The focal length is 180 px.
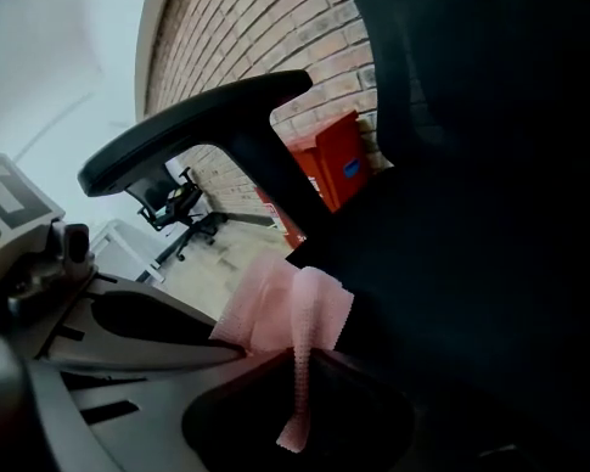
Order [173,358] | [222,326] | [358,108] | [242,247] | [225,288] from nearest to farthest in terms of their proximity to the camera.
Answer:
[173,358]
[222,326]
[358,108]
[225,288]
[242,247]

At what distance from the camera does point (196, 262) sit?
156.1 cm

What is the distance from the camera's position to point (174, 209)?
1489mm

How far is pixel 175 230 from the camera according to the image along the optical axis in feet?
6.712

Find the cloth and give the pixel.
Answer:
(275, 303)

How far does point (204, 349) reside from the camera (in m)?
0.082

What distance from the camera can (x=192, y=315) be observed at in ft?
0.347

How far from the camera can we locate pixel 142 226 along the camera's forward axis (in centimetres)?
182.7

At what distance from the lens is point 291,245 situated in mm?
1003

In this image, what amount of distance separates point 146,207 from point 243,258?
1.387m

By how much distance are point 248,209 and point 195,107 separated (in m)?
1.391

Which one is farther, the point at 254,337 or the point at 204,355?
the point at 254,337

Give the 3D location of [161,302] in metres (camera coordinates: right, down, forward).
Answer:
(-0.093, 0.044, 0.106)

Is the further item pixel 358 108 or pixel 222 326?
pixel 358 108

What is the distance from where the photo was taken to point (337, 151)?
43.4 centimetres

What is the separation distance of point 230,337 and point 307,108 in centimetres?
66.7

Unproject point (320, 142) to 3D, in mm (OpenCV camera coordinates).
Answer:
(55, -206, 386)

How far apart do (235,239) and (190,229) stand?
0.651 metres
